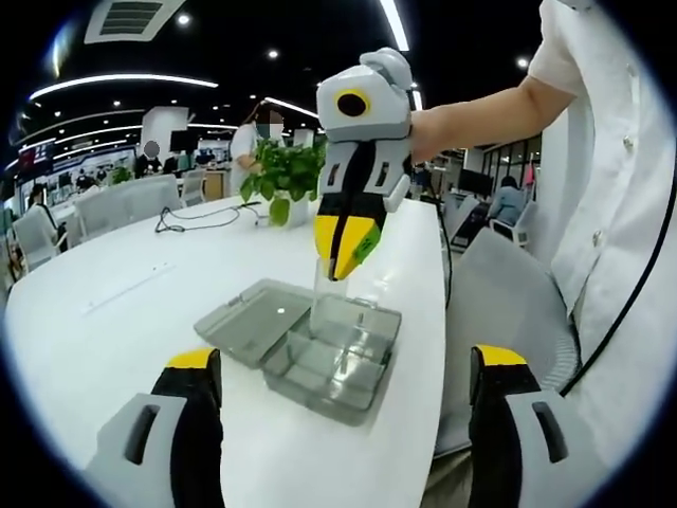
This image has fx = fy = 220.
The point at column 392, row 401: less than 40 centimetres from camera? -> yes
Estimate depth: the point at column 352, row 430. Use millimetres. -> 171 millimetres or so.
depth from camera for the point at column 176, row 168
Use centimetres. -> 271.7 centimetres.
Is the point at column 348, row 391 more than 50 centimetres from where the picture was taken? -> no
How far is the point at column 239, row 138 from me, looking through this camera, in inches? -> Close to 52.6 inches.
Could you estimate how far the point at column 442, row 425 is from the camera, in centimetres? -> Close to 17.6 centimetres.
